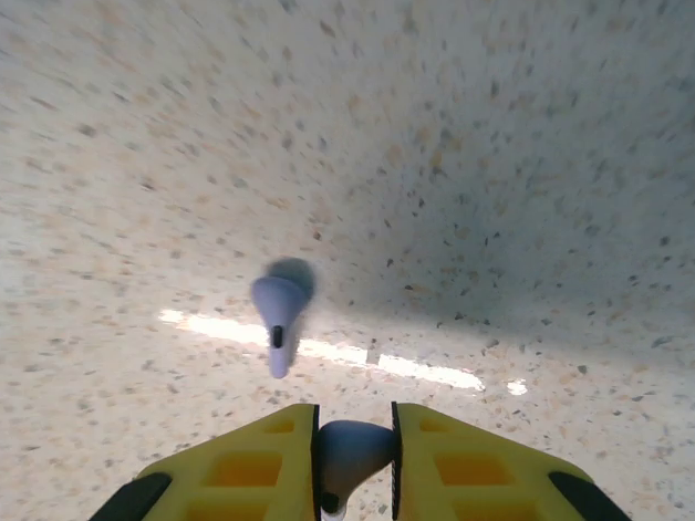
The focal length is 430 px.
dist the lilac earbud @ <346, 450> to the spot at <159, 272>: 8.6 centimeters
lens-to-lilac earbud @ <346, 450> distance: 8.5 centimeters
more distant: the spot at <106, 429> or the table @ <493, 163>: the spot at <106, 429>
distance from camera to the spot at <400, 72>: 11.1 centimeters
range to the spot at <159, 272>: 13.7 centimeters
